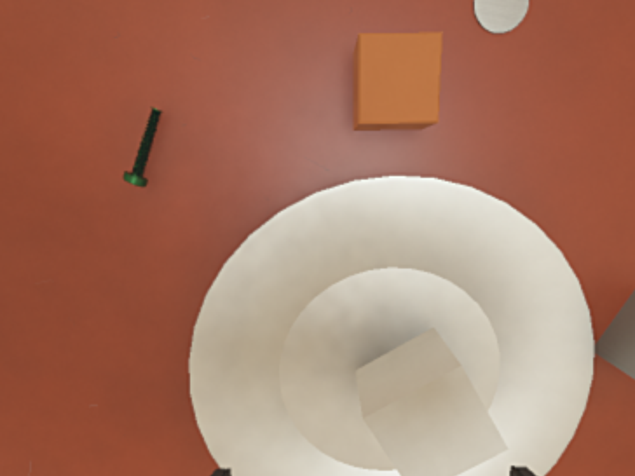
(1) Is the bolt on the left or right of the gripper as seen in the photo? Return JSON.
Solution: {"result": "left"}
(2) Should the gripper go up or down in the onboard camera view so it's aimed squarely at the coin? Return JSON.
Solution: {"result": "up"}
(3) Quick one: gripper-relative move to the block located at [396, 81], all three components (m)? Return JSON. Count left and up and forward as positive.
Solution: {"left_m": -0.016, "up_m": 0.117, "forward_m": 0.098}
